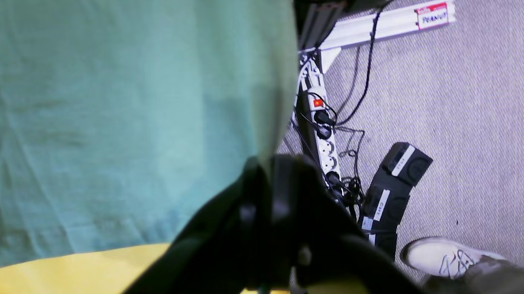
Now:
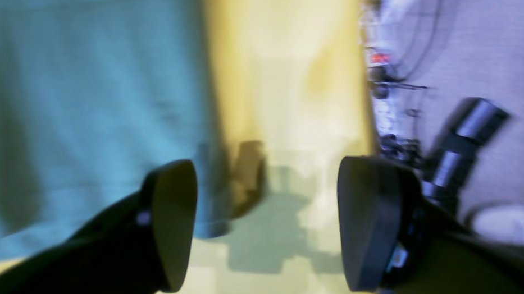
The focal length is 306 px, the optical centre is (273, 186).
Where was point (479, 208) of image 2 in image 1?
[412, 242]
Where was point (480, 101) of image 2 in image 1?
[408, 145]
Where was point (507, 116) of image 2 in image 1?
[430, 161]
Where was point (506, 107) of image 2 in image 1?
[428, 152]
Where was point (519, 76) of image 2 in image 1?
[438, 126]
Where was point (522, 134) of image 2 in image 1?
[443, 176]
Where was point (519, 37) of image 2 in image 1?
[436, 94]
